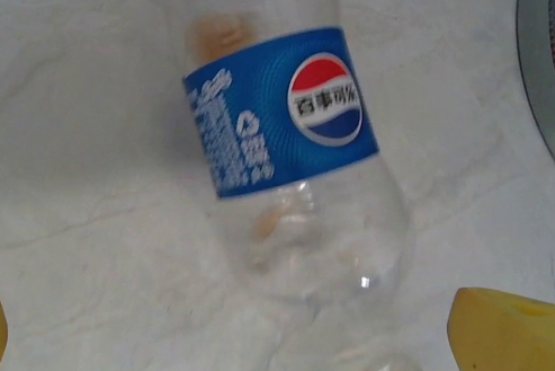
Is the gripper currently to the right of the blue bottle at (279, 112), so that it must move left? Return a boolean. false
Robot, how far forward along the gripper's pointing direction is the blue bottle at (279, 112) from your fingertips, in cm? 4.8cm ahead.
